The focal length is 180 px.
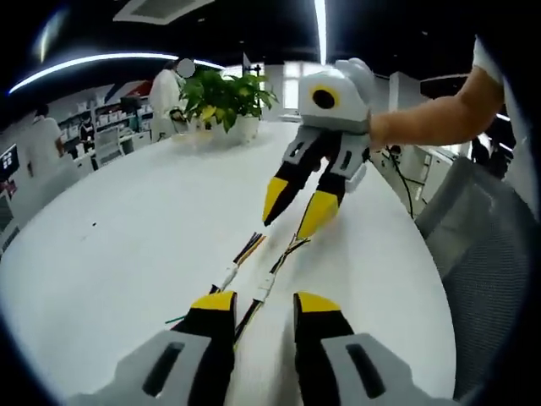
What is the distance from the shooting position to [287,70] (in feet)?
13.464

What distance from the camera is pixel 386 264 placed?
0.185m

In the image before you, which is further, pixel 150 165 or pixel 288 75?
pixel 288 75

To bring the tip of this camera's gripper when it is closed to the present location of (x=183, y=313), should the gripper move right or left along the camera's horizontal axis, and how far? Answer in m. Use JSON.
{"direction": "left", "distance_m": 0.078}

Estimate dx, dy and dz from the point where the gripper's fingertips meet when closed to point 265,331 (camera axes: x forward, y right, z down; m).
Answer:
(0.003, 0.000, 0.052)

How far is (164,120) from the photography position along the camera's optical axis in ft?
3.589

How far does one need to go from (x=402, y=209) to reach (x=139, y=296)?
0.464 metres

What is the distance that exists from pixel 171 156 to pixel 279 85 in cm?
526.3

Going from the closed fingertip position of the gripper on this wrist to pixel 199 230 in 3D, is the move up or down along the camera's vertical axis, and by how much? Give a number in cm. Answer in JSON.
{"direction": "up", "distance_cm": 2.2}

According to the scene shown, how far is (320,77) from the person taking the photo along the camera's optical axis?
135 mm

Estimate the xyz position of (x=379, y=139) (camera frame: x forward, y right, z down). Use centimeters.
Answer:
(19.8, 15.2, -9.8)

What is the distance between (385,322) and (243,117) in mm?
694

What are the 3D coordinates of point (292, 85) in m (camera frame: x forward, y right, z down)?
(4.322, 0.689, -3.667)

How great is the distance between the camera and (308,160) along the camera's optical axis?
0.612 ft

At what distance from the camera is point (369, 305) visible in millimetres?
141

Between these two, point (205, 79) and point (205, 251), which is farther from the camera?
point (205, 79)

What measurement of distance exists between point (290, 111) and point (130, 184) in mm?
5292

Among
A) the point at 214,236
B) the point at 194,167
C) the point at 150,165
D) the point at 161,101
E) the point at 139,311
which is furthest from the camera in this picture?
the point at 161,101

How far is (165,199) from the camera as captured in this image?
31.0 cm

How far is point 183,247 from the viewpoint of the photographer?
0.678ft

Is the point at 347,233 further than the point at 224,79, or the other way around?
the point at 224,79

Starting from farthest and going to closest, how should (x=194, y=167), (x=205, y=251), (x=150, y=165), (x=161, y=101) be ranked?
1. (x=161, y=101)
2. (x=150, y=165)
3. (x=194, y=167)
4. (x=205, y=251)

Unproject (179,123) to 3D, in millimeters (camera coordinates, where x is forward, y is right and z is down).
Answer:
(1129, -682, -666)

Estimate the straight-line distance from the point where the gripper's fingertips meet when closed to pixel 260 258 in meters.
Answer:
0.077

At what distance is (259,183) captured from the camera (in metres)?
0.367

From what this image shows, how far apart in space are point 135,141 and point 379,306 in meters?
3.444

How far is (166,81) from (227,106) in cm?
106.8
